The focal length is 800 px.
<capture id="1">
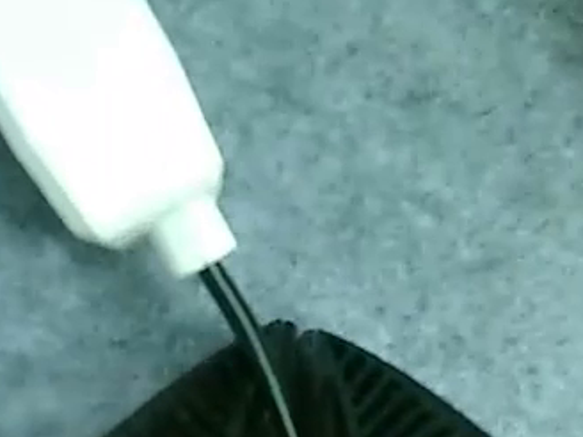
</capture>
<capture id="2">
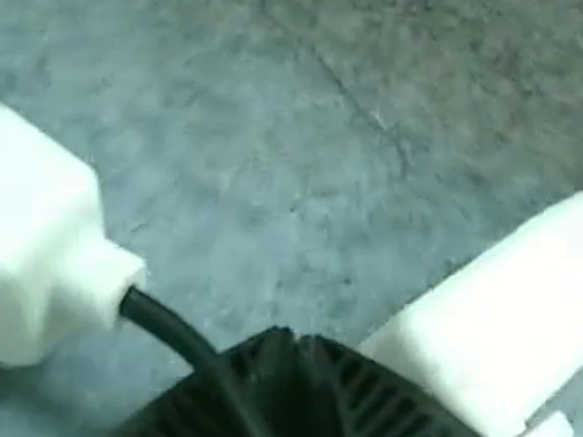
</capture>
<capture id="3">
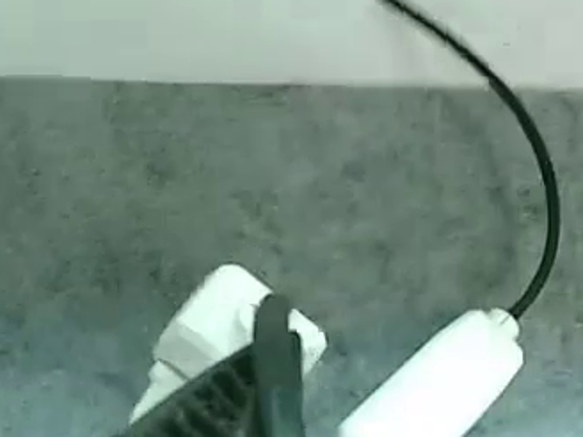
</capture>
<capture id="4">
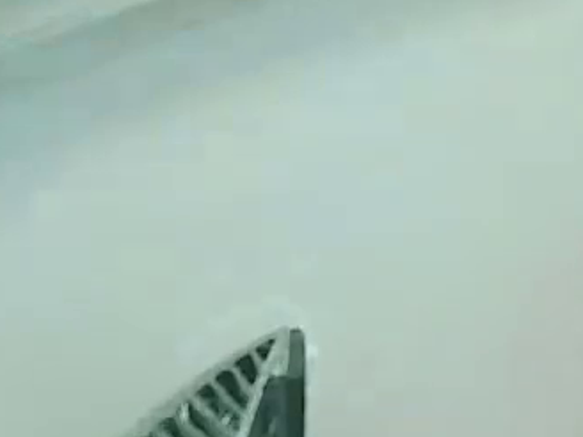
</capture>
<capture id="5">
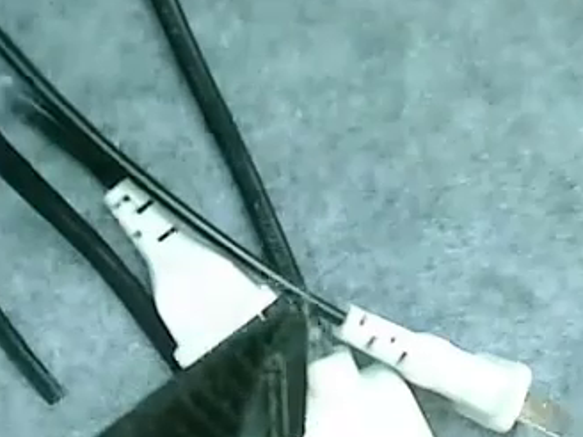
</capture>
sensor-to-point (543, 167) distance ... 18 cm
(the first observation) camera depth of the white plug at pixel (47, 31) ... 10 cm
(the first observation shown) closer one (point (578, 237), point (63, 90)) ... point (63, 90)
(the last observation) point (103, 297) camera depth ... 18 cm
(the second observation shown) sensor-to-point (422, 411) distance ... 10 cm
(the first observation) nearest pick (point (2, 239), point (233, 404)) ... point (233, 404)
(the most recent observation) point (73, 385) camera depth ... 18 cm
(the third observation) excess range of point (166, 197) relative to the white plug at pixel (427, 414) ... 5 cm
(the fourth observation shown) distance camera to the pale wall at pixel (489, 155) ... 27 cm
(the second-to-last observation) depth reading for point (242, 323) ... 28 cm
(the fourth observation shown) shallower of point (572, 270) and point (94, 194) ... point (94, 194)
